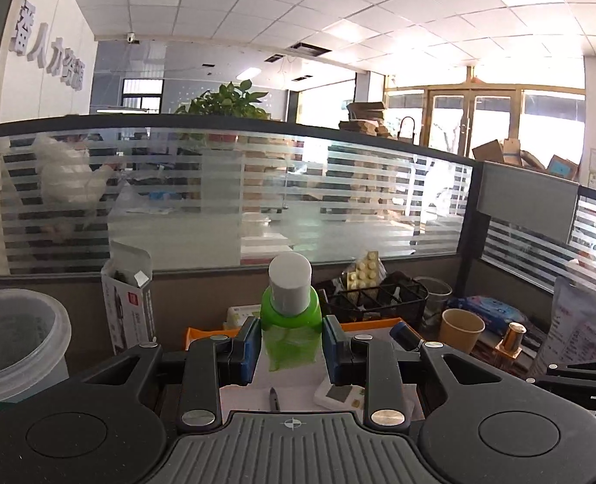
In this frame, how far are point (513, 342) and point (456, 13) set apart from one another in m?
3.29

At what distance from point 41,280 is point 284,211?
38.2 centimetres

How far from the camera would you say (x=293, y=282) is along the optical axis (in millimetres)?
116

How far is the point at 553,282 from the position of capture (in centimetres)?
49.1

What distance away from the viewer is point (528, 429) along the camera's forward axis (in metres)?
0.04

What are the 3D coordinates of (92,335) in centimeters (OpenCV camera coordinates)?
(-30.8, 14.0, 40.0)

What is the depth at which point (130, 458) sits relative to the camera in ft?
0.14

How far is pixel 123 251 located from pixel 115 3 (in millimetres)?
3718

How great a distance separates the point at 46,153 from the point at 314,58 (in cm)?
527.3

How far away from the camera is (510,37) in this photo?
2351 millimetres

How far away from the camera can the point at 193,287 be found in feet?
1.48

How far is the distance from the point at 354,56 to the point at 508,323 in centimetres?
508.0

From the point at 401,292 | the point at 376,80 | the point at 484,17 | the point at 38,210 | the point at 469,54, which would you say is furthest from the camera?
the point at 376,80

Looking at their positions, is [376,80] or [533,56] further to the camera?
[376,80]

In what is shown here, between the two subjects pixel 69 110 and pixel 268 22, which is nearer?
pixel 69 110

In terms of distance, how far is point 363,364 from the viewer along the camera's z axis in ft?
0.32

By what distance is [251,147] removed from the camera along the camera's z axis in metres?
0.43

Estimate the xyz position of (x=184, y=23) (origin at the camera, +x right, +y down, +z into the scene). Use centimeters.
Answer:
(-146.2, -282.8, 328.9)

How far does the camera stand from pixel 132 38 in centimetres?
346.5

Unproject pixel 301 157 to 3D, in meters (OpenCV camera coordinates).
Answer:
(0.005, -0.124, 0.466)

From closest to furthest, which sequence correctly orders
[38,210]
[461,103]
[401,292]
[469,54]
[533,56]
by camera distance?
[38,210], [401,292], [533,56], [469,54], [461,103]

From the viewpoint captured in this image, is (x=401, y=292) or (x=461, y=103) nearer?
(x=401, y=292)

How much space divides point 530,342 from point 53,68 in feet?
11.74
